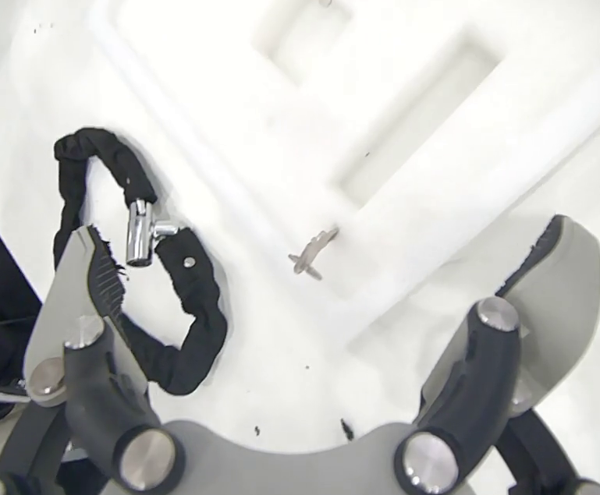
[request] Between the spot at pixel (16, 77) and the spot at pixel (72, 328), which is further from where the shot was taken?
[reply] the spot at pixel (16, 77)
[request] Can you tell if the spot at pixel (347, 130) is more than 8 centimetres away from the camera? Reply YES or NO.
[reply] YES
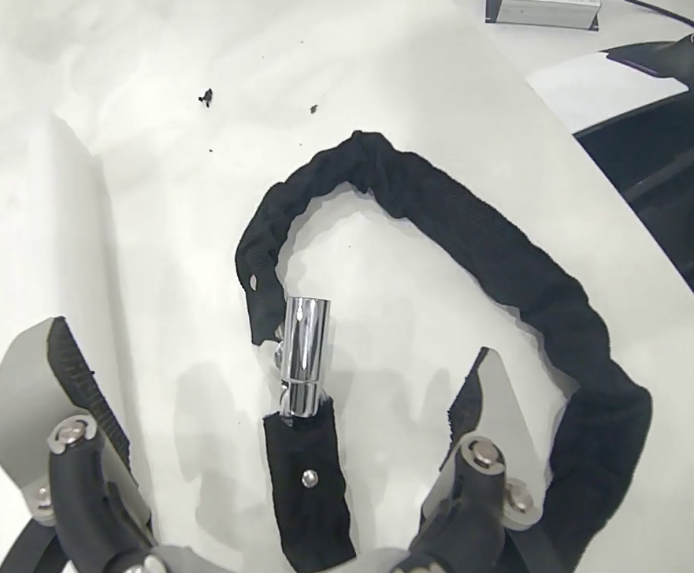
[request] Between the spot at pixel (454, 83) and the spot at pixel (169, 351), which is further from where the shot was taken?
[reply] the spot at pixel (454, 83)
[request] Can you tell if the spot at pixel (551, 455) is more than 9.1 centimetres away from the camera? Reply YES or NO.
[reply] YES
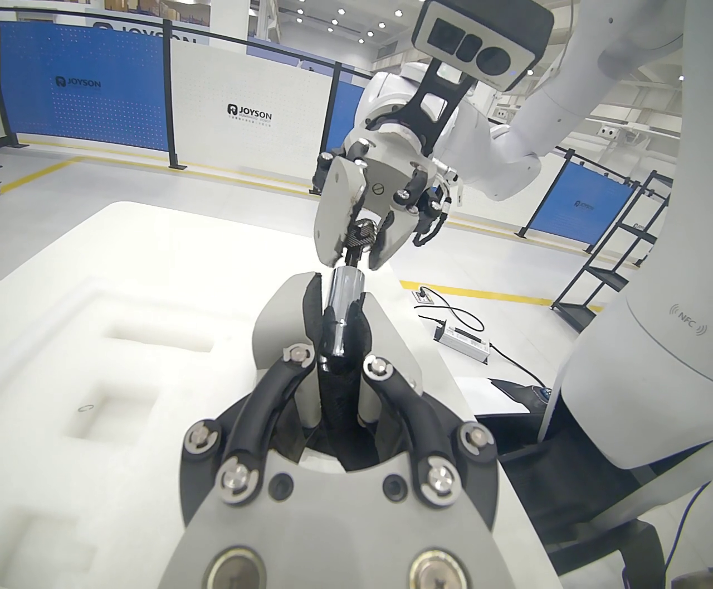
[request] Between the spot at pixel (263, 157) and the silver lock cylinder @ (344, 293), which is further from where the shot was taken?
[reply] the spot at pixel (263, 157)
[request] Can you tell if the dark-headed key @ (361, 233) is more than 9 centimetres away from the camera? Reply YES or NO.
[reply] YES
